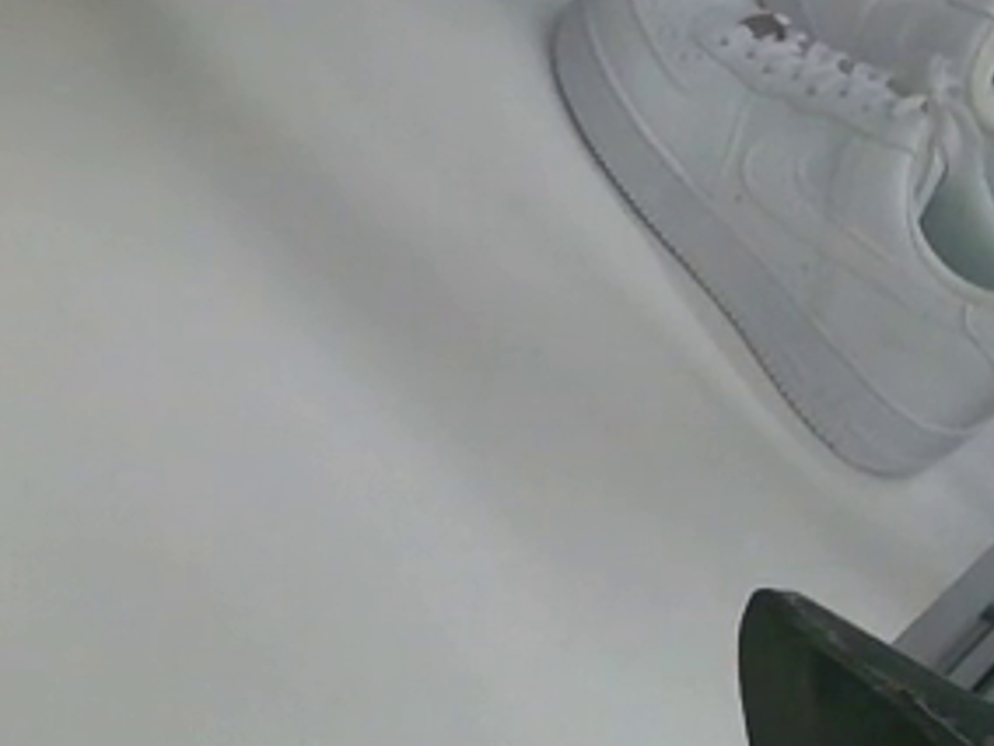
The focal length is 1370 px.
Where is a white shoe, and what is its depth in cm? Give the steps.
Position in the image: (827, 204)
Edge pixels: (698, 275), (925, 94)
Apparent span = sqrt((925 - 698)**2 + (275 - 94)**2) = 290 px
Real span ~ 11.6 cm
Depth = focal length * real span / apparent span = 1370 * 11.6 / 290 = 54.8 cm
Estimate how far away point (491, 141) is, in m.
0.610
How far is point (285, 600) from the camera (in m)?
0.447
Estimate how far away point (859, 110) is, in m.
0.555
